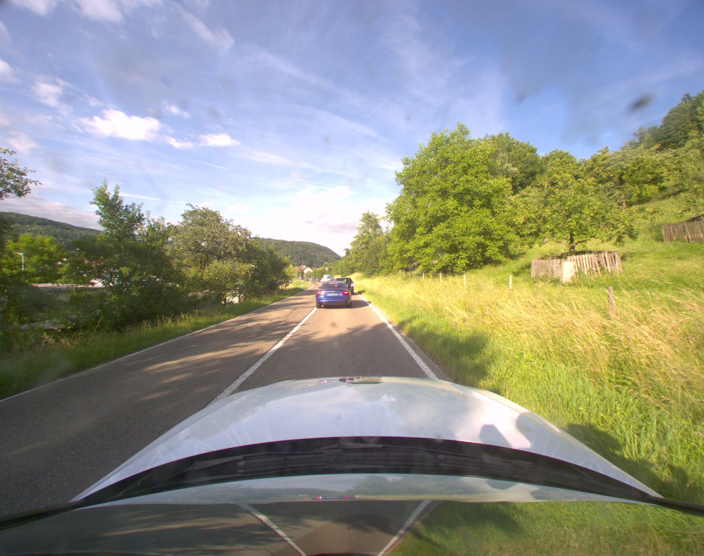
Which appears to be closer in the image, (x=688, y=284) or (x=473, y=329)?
(x=473, y=329)

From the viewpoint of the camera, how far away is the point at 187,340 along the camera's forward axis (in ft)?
21.9

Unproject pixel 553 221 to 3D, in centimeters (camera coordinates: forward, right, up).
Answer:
(1147, 858, 236)

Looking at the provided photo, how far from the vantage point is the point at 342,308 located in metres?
13.1

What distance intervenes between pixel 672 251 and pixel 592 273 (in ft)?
18.5

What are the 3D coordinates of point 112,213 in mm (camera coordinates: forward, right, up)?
(9164, -8498, 2163)

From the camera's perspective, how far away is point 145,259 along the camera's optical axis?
32.4 feet

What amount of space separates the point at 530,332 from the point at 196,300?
40.8 ft

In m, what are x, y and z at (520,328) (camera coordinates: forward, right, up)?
(5.49, 3.41, -1.08)

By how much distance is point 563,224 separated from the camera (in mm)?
11642

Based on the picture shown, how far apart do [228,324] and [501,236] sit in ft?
58.2

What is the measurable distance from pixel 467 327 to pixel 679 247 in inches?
520

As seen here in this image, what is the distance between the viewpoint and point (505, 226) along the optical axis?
18164mm

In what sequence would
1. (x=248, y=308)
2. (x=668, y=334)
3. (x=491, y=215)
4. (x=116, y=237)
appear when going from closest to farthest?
1. (x=668, y=334)
2. (x=116, y=237)
3. (x=248, y=308)
4. (x=491, y=215)

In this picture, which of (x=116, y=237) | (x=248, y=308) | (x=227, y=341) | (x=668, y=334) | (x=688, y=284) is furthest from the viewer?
(x=248, y=308)

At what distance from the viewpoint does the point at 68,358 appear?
4.76m

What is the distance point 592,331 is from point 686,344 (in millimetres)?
999

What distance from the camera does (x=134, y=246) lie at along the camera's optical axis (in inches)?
352

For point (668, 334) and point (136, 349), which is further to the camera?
point (136, 349)

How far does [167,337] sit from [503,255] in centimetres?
2368

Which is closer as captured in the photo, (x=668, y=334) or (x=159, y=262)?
(x=668, y=334)

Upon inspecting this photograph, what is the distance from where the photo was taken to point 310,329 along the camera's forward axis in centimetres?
785

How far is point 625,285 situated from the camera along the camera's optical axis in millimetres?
8251
